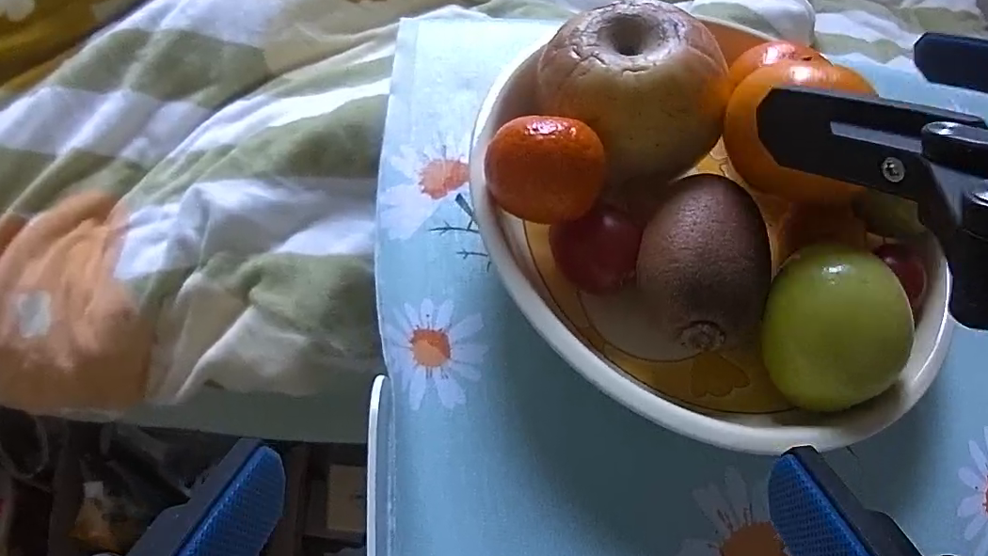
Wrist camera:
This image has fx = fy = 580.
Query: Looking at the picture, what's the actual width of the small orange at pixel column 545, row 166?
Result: approx. 4 cm
